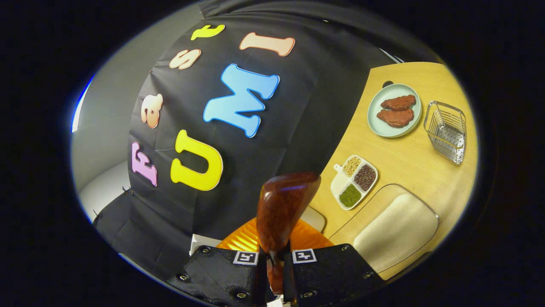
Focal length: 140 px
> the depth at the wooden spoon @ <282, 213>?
It's about 6.4 centimetres away.
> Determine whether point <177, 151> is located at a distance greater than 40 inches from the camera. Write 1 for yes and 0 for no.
0
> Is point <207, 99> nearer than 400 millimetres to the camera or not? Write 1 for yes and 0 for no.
0
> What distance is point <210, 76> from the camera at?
Somewhere near 52.6 centimetres.
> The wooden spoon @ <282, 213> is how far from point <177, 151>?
Roughly 74.3 centimetres.
